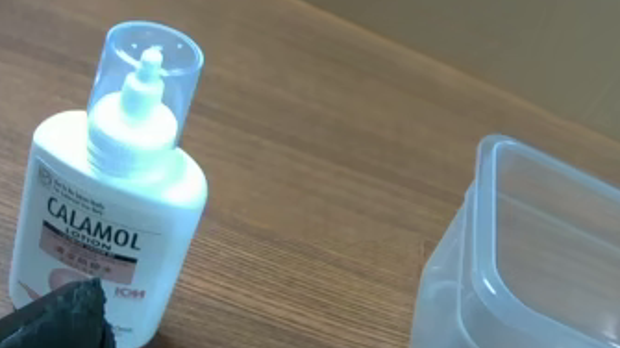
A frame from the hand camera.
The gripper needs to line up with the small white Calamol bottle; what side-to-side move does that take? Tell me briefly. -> From here, 9.1 cm to the left.
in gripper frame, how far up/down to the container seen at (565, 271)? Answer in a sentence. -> It's 18.2 cm down in the gripper's frame.
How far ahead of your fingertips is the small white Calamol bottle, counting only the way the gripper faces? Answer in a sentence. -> It's 9.0 cm.
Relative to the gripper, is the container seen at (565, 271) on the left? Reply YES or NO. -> NO
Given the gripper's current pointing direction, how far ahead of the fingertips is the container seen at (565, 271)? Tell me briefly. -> About 21.1 cm, forward only.
